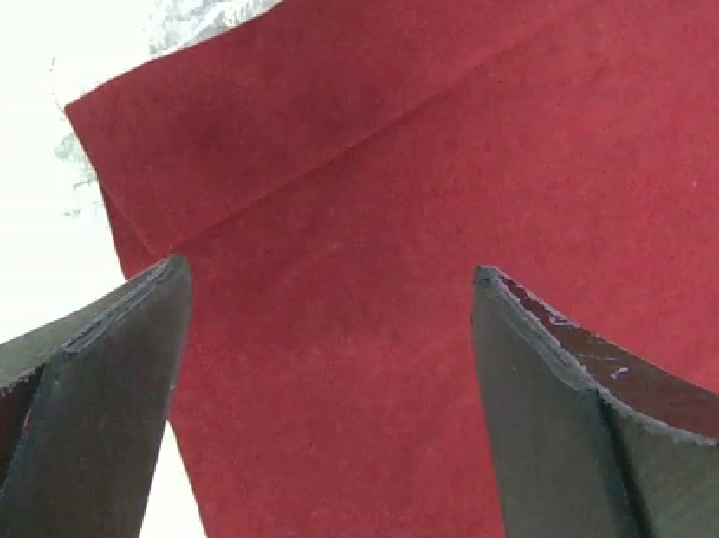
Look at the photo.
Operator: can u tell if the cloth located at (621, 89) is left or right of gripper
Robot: right
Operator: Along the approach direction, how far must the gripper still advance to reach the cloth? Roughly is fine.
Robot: 13 centimeters
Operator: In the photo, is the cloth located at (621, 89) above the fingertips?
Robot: yes
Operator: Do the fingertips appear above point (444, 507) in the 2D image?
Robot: yes
